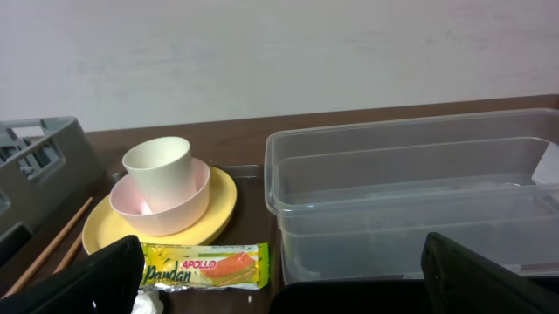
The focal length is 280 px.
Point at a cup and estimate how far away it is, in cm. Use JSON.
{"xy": [169, 166], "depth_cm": 29.8}
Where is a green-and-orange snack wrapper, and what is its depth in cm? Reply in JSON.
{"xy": [183, 267], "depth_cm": 27.0}
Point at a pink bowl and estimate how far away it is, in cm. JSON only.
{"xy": [160, 223], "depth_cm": 31.3}
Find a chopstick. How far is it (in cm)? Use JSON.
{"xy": [24, 279], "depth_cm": 29.5}
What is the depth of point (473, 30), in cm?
52.3
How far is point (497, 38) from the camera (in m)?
0.529
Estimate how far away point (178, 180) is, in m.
0.311
